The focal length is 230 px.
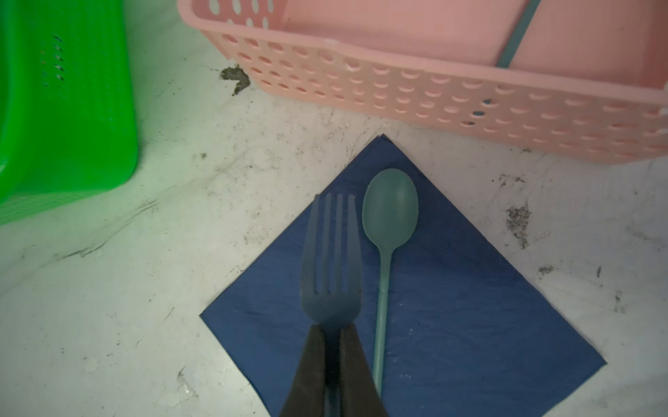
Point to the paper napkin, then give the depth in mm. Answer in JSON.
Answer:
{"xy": [451, 307], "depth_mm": 165}

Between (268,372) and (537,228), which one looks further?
(268,372)

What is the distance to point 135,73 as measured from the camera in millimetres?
233

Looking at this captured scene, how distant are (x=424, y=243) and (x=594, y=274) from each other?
108 millimetres

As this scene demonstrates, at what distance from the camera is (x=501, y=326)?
159 millimetres

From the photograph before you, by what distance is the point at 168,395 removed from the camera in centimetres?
19.7

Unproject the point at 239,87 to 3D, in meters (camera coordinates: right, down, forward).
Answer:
(-0.082, -0.098, 0.213)

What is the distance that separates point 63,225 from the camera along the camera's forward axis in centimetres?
23.4

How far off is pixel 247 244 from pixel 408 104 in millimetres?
159

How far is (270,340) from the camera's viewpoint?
18.4 cm

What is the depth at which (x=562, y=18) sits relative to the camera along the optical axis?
0.558ft

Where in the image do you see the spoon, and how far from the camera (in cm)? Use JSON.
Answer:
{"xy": [390, 209], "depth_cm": 17.0}

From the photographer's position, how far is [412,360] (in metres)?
0.17

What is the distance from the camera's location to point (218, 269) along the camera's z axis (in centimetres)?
20.0

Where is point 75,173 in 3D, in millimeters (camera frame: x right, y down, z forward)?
(-187, -20, 172)

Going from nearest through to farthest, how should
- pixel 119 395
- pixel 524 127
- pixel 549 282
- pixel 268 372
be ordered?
1. pixel 524 127
2. pixel 549 282
3. pixel 268 372
4. pixel 119 395

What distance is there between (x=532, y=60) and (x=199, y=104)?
0.27m

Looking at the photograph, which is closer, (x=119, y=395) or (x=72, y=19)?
(x=72, y=19)

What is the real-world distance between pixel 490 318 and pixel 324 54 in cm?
18.9
